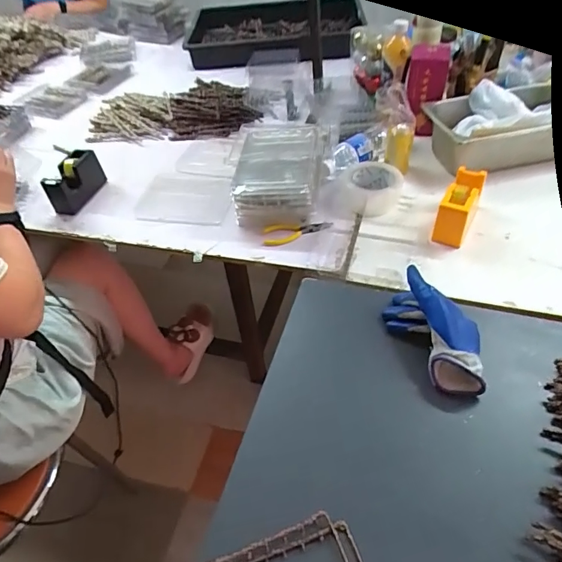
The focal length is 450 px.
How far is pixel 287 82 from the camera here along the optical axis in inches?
49.25

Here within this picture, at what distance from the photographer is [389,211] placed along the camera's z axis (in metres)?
0.87

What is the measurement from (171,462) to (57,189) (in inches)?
32.74

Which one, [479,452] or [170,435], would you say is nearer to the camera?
[479,452]

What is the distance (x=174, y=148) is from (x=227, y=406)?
2.472 feet

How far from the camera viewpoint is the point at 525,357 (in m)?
0.60

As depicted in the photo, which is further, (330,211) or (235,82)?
(235,82)

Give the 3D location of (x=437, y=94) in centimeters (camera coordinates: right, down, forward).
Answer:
(34.3, -40.7, 99.3)

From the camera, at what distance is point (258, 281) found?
1.63 meters

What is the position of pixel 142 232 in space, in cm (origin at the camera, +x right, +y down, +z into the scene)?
(-26.9, -9.5, 88.2)

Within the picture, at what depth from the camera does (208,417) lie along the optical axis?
1.36 metres

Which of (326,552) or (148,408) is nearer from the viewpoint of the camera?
(326,552)

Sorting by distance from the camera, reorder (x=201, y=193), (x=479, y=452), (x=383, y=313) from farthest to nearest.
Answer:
(x=201, y=193) > (x=383, y=313) > (x=479, y=452)

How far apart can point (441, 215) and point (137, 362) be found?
947mm

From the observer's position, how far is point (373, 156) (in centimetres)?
94.1

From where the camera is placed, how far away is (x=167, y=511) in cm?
116.2

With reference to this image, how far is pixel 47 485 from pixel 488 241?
92.7 cm

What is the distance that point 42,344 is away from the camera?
81.6 cm

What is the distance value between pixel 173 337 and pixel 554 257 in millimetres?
963

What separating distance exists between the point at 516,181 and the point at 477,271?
0.27 m

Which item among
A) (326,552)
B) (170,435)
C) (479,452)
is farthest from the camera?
(170,435)

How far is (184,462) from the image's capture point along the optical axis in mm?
1315

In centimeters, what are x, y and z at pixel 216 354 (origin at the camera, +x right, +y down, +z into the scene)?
(-19.7, 22.4, 138.5)
